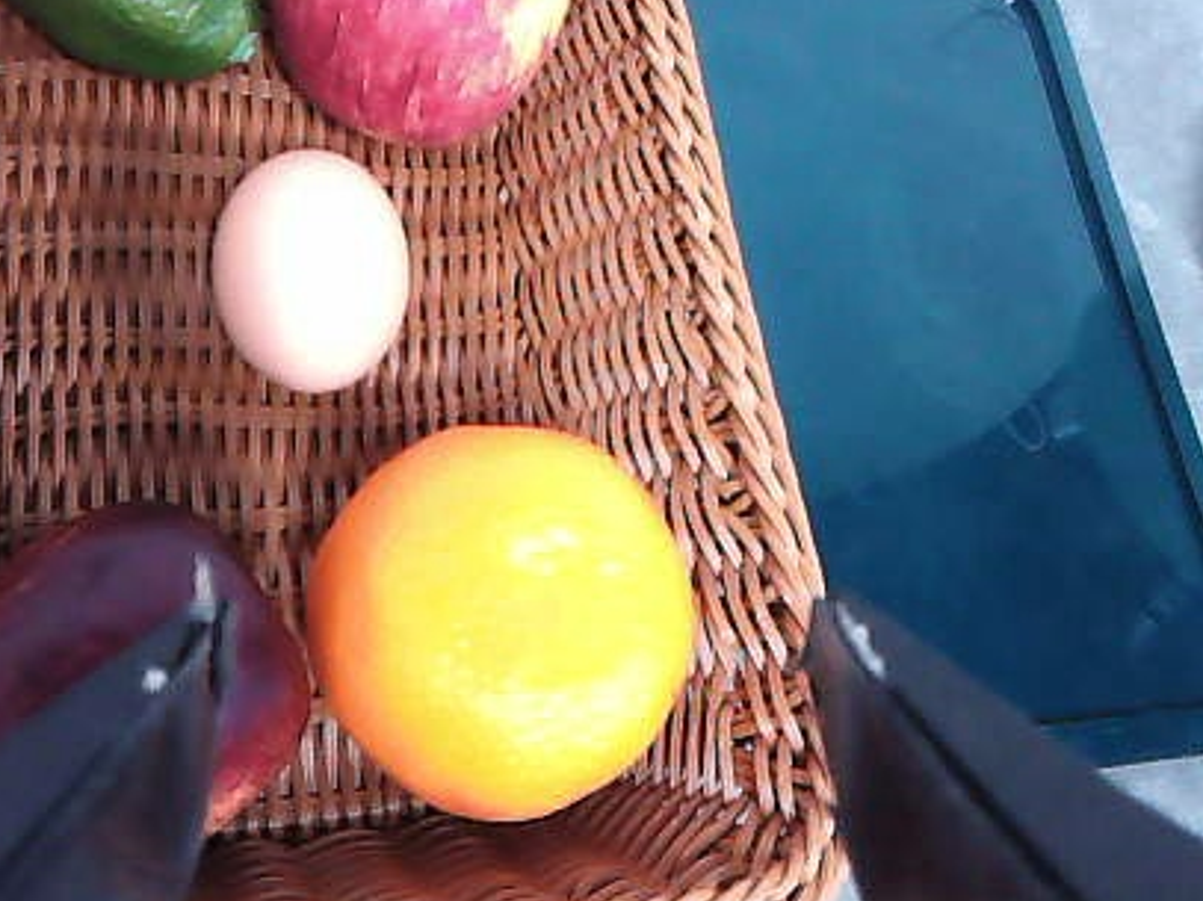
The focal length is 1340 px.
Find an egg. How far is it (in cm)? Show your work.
Location: (308, 273)
Opposite edges: (310, 149), (310, 394)
Size in the image = 394 - 149 = 245 px
True size ≈ 5.6 cm
Depth = focal length × true size / size in the image = 1340 × 5.6 / 245 = 30.6 cm
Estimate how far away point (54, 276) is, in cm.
30.7
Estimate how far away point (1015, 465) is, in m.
0.395
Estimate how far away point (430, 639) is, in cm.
24.7
